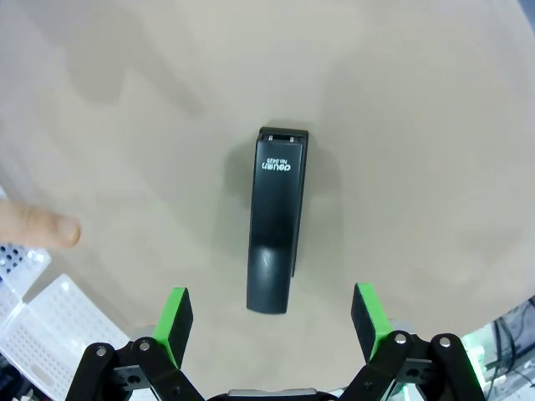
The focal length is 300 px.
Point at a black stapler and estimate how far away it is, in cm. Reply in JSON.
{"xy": [281, 146], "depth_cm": 16.8}
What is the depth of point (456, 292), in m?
0.24
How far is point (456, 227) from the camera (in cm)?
21.0
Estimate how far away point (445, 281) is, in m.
0.23
